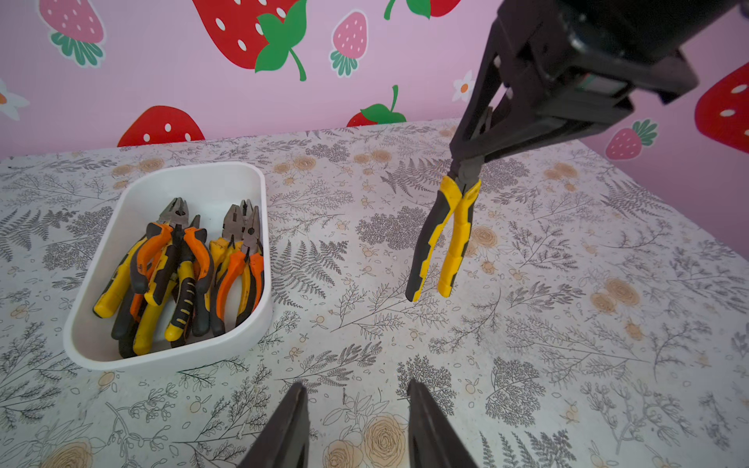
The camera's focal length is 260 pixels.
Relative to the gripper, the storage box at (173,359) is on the left.
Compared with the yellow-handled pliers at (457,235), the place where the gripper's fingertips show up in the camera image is lower.
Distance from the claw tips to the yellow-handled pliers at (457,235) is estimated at 0.153 m.
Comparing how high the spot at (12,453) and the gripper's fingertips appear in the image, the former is lower.
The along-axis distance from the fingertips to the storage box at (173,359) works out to 0.089 m.
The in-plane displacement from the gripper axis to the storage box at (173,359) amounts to 0.157 m to the left and 0.089 m down.
